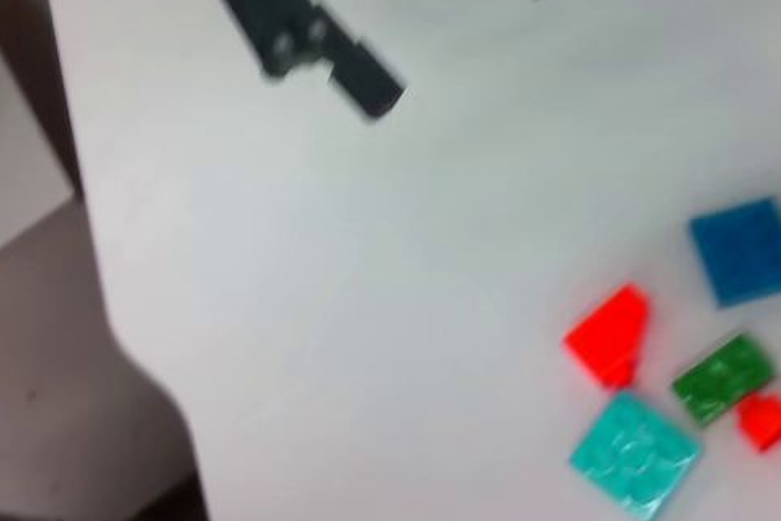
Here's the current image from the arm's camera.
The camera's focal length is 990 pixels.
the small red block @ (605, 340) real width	2.6 centimeters
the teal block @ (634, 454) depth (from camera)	31.0 centimeters
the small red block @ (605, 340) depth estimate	32.1 centimeters
